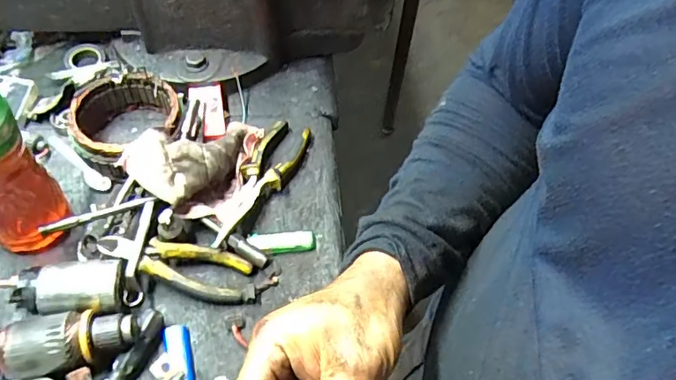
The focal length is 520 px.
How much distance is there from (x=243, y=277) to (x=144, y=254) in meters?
0.107

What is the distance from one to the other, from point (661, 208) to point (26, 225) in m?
0.530

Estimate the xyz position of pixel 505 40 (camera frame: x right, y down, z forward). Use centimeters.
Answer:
(12.6, -11.2, 39.4)

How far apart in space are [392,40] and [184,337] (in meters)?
0.531

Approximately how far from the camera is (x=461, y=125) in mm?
415

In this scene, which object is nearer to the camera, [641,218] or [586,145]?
[641,218]

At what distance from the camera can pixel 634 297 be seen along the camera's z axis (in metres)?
0.243

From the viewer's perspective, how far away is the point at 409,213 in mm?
363

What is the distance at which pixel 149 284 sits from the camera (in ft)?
1.818

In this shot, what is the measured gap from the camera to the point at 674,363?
0.218 meters

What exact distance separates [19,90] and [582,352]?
0.664m

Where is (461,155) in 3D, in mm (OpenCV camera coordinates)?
(96, -26, 408)

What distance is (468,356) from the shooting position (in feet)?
1.068

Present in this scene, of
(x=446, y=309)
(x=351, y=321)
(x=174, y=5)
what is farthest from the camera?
(x=174, y=5)

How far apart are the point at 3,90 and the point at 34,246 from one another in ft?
0.698

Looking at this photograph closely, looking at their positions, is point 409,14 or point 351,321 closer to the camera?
point 351,321

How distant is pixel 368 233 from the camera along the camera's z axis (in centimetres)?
36.9

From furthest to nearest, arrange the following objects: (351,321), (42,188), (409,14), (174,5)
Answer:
(409,14) → (174,5) → (42,188) → (351,321)

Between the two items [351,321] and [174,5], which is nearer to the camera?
[351,321]

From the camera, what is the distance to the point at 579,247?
0.861ft

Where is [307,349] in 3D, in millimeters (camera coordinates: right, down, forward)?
(-17, 90, 296)

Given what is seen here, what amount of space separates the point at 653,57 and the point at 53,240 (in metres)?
0.563

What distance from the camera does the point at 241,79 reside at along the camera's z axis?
2.331 ft
